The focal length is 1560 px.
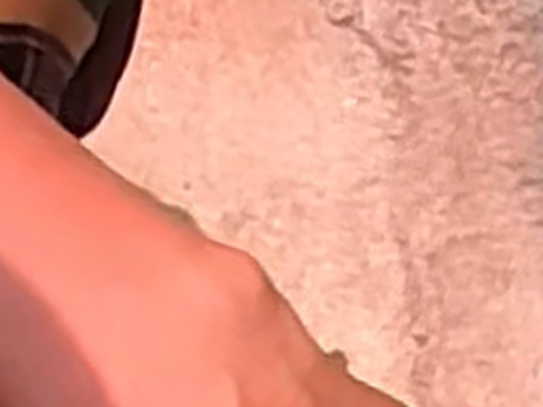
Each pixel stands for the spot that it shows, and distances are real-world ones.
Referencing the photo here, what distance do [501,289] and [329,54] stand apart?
0.13m

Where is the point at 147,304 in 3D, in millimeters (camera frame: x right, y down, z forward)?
(-20, 16, 248)

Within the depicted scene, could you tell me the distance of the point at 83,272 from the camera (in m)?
0.25

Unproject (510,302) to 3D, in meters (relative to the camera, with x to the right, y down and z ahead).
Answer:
(0.095, 0.039, 0.621)

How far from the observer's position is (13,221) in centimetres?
25.5

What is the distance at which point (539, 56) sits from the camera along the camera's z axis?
65.2 centimetres

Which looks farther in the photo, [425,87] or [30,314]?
[425,87]

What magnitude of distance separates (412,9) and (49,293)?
436mm

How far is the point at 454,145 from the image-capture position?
25.53 inches

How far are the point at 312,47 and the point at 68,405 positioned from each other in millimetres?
447

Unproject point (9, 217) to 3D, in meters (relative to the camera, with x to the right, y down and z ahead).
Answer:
(-0.043, 0.002, 0.255)

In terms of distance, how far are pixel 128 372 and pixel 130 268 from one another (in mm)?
18

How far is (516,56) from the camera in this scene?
654 millimetres

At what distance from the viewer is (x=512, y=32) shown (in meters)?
0.66

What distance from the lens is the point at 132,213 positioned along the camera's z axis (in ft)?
0.86

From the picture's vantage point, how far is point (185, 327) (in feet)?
0.81

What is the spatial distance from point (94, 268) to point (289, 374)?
36 millimetres

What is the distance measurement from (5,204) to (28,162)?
0.038ft

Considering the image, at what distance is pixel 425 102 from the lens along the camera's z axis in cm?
65.5

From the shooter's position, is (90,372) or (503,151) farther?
(503,151)

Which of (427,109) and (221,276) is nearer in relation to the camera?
(221,276)
